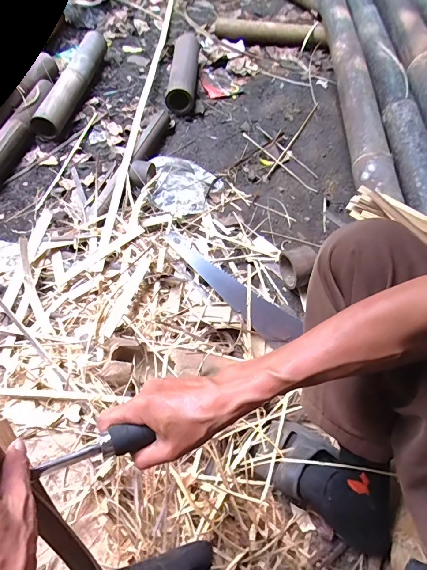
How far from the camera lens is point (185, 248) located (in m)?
0.78

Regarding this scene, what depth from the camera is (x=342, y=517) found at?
0.49 m

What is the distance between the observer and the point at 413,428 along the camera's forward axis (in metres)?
0.42

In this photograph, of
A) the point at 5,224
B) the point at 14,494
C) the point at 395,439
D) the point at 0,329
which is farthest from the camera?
the point at 5,224

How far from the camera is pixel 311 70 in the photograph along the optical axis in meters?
1.20

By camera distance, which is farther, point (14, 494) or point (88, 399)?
point (88, 399)

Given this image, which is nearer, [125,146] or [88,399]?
[88,399]

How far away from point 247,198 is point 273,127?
0.990 feet

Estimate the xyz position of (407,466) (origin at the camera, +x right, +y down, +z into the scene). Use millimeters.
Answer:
(216, 203, 384)

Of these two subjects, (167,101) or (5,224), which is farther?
(167,101)

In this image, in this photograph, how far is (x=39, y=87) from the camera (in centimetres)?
102.8

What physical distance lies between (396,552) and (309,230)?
25.00 inches

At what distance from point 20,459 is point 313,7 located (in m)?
1.72

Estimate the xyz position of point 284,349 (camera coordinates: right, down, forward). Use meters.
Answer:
(0.069, 0.062, 0.333)

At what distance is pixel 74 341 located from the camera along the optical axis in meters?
0.68

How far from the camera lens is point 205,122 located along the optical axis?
105.6cm

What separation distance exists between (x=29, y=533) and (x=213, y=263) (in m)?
0.60

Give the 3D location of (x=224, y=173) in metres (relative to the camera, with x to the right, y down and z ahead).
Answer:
(0.031, -0.304, 0.940)

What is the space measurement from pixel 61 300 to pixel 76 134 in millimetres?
571

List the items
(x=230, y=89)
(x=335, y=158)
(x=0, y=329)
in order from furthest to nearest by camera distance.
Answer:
(x=230, y=89) → (x=335, y=158) → (x=0, y=329)

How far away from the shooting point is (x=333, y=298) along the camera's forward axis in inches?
15.48

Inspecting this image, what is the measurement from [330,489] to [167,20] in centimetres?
163.2

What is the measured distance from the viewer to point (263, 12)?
139.3cm
